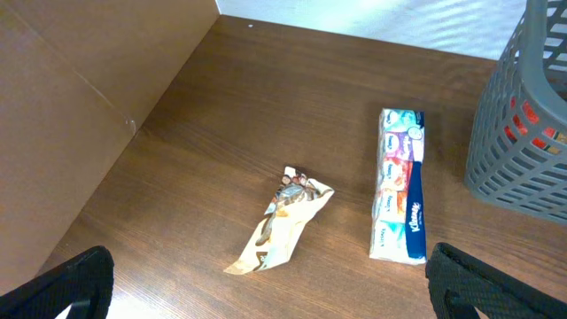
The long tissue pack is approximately 0.070 m in width.
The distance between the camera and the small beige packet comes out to 0.464 m.
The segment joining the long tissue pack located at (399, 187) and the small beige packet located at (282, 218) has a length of 0.194 m.
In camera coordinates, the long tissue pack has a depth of 0.461 m.
